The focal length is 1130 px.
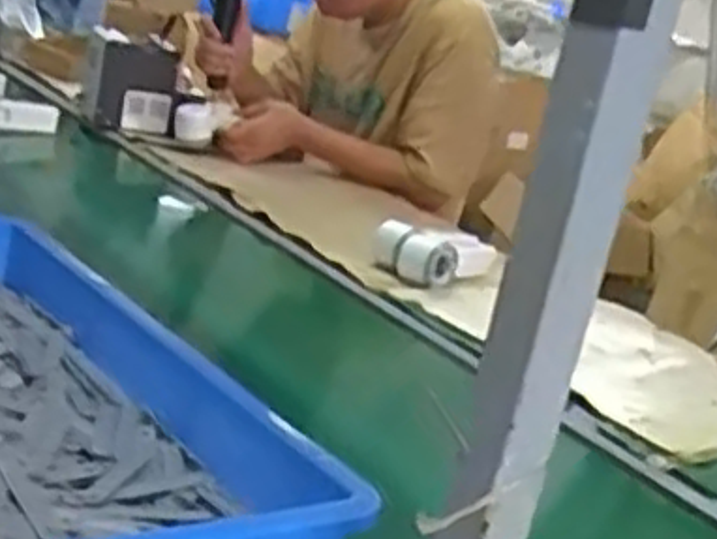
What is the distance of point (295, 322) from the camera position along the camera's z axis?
1.922 metres

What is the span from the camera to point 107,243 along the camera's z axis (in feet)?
6.536

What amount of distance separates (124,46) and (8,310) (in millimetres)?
941

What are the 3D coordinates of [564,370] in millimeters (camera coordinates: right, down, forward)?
(88, 44, 491)

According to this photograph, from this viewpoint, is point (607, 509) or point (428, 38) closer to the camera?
point (607, 509)

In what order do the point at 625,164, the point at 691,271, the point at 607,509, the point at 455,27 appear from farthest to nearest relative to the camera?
1. the point at 691,271
2. the point at 455,27
3. the point at 607,509
4. the point at 625,164

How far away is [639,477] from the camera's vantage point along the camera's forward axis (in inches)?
38.01

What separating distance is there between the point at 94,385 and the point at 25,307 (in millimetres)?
131

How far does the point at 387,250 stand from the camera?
54.95 inches

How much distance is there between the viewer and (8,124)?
68.10 inches

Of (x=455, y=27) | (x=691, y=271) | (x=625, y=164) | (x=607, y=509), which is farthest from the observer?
(x=691, y=271)

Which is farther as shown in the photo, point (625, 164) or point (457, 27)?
point (457, 27)

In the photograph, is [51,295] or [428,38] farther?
[428,38]

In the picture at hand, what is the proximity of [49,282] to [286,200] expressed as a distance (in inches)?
26.04

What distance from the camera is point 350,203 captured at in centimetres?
161.9

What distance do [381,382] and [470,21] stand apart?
0.570 m

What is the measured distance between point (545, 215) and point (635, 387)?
728mm

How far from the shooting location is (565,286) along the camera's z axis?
0.474 metres

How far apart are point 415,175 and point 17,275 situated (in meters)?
0.862

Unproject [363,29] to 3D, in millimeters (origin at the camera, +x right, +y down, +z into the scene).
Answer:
(5, -380, 1845)

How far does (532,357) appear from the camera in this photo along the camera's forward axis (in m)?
0.481

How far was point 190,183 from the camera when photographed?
160.4 cm

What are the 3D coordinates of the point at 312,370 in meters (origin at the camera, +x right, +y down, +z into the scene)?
(-0.081, 0.177, 1.965)
